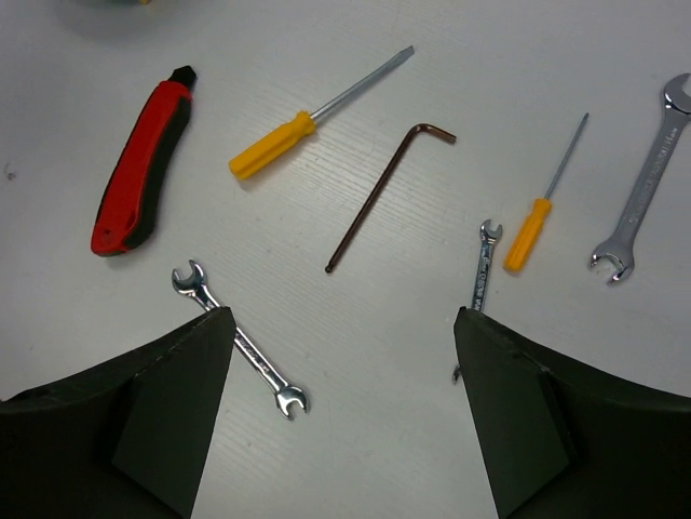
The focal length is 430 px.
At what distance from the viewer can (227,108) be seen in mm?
326

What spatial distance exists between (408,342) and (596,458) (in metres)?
0.210

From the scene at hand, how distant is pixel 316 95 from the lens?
0.316 metres

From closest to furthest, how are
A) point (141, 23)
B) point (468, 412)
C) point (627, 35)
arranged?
1. point (468, 412)
2. point (627, 35)
3. point (141, 23)

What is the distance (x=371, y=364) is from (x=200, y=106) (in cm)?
23.4

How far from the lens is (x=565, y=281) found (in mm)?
264

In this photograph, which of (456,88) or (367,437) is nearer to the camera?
(367,437)

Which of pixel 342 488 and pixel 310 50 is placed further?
pixel 310 50

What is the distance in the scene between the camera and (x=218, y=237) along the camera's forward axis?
306 mm

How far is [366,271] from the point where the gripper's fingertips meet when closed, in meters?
0.137

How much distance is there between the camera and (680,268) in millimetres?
256

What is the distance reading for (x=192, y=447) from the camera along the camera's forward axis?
0.362ft

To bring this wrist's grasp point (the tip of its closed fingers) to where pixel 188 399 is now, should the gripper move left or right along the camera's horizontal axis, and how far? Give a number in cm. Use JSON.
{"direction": "left", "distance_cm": 3.9}

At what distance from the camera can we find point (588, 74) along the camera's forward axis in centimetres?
28.9

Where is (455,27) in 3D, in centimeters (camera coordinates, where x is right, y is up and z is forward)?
(8.3, 16.9, 31.0)

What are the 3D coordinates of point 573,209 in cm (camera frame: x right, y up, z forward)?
(15.0, 3.1, 27.2)

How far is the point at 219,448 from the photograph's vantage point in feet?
0.905

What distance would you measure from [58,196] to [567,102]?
0.385 meters

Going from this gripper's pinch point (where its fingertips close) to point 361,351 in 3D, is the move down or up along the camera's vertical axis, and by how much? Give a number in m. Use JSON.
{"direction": "down", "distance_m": 0.040}

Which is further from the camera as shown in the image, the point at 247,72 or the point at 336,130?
the point at 247,72

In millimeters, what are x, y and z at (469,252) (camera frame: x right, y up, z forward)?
(83, 3, 277)

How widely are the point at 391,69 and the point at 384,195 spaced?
0.097m

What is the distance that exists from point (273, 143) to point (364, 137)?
64 mm

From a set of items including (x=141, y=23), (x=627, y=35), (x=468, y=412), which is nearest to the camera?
(x=468, y=412)

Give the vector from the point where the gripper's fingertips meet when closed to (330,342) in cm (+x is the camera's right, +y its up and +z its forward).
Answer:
(-0.7, -3.4, 13.0)

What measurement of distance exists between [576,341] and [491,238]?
0.080 meters

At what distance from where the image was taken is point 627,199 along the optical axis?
0.268 meters
